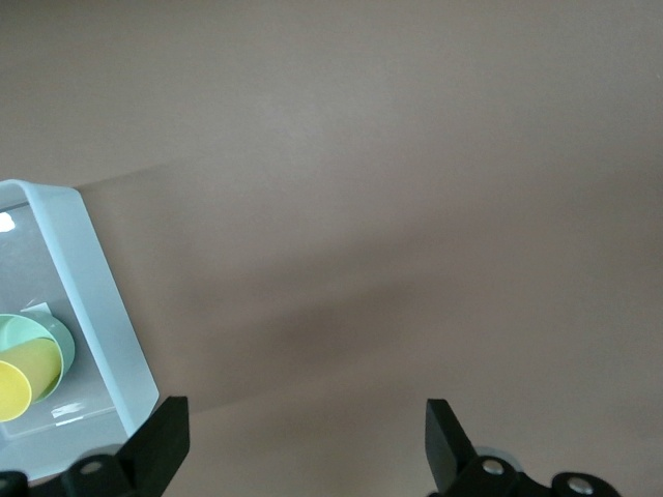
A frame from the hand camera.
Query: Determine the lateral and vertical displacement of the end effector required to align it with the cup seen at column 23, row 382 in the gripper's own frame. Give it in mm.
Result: Move the gripper 337 millimeters to the left and 106 millimeters down.
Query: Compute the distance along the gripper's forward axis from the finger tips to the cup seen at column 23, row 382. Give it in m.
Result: Roughly 0.270 meters ahead of the tips.
